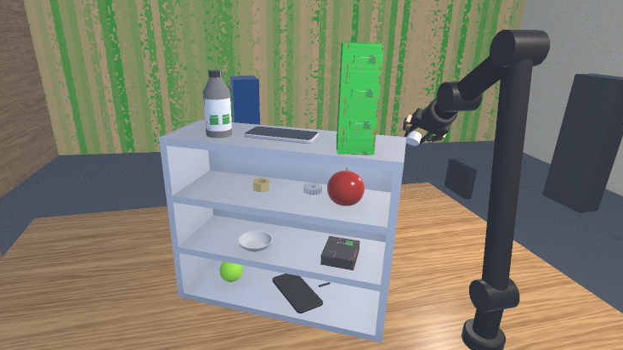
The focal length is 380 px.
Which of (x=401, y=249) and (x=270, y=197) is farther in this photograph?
(x=401, y=249)

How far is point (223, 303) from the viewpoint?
96.1 centimetres

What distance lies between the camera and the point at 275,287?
101.9 centimetres

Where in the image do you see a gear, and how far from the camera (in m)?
(312, 189), 0.908 m

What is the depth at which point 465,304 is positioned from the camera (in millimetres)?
1011

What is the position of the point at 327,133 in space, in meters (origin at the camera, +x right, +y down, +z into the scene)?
(0.037, -0.097, 0.896)

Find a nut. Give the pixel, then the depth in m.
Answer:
(261, 184), 0.907 m

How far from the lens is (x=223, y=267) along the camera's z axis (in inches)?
39.89

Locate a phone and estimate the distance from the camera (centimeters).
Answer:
(282, 134), 84.9 centimeters

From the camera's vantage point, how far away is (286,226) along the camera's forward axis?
1.046 meters

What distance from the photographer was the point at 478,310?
32.98 inches

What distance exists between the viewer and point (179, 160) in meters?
0.895

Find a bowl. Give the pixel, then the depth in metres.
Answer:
(255, 240), 0.964 metres

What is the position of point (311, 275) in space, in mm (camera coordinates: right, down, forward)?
(-1, 228, 860)

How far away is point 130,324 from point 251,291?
0.979ft

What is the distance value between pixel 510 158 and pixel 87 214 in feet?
4.607

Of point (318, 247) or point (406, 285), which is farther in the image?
point (406, 285)

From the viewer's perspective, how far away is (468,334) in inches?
34.15

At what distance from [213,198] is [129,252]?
1.637ft

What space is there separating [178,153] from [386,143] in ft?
1.574
